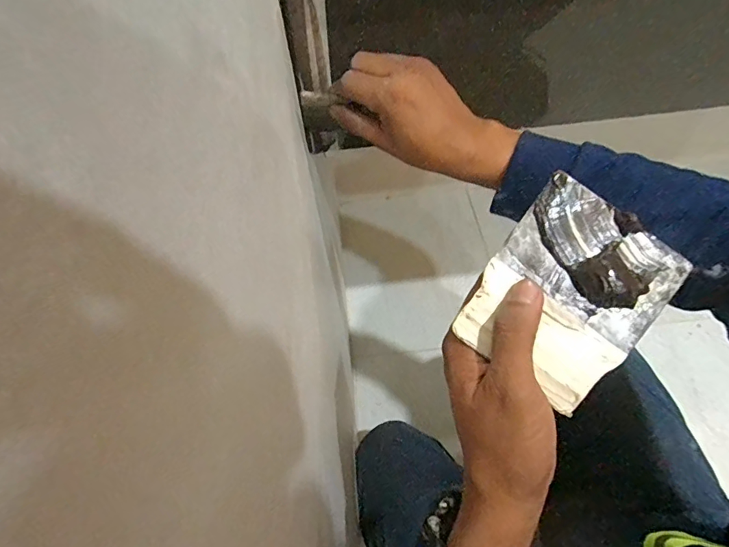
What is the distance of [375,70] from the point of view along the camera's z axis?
358 millimetres

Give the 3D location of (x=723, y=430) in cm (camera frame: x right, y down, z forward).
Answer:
(71.9, 31.4, 87.4)

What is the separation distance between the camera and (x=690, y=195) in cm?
32.8

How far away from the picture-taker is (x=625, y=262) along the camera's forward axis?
0.782 ft

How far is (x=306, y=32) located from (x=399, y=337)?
0.804 metres

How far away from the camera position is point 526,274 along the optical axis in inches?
9.68

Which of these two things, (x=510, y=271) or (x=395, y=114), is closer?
(x=510, y=271)

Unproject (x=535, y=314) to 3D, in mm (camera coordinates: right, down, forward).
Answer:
(89, 21, 227)

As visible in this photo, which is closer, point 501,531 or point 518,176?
point 501,531

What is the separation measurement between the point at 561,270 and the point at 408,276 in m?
0.949

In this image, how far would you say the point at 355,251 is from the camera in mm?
1188

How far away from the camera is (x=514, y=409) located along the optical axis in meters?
0.216

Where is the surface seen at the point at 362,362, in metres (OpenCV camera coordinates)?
(-0.004, 0.202, 0.993)

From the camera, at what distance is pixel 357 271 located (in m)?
1.164

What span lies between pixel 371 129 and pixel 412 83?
58 millimetres

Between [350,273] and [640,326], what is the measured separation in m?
0.935

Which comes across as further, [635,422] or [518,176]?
[635,422]

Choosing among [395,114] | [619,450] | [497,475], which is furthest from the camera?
[619,450]

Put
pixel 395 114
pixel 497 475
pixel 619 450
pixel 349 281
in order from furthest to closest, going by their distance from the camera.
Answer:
pixel 349 281 → pixel 619 450 → pixel 395 114 → pixel 497 475

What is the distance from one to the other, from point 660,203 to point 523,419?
228mm

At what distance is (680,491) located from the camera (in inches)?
17.82

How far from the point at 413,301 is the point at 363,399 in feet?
0.924

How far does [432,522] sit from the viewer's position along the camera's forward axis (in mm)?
275
